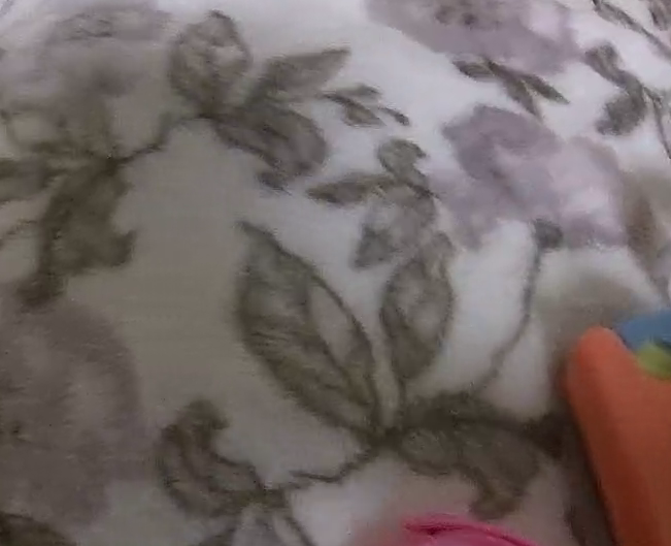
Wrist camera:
**how far apart pixel (236, 221) and pixel (496, 399)
I need it in mm. Reply in plain English.**
From pixel (236, 221) to pixel (496, 399) it is 78 mm.

**how far apart pixel (214, 292) and pixel (461, 167)
I need it in mm. Reply in plain English.**
From pixel (214, 292) to pixel (461, 167) it is 78 mm.

**how far apart pixel (53, 217) and pixel (536, 146)
I need it in mm. Reply in plain English.**
From pixel (53, 217) to pixel (536, 146) it is 139 mm.

**Verify: pixel (236, 221) has smaller depth from the camera than pixel (14, 375).**
no

**Camera-to-pixel (461, 167) range? I need it in mm. Reply in plain English.**
Seen from the camera, pixel (461, 167) lies at a depth of 178 mm.

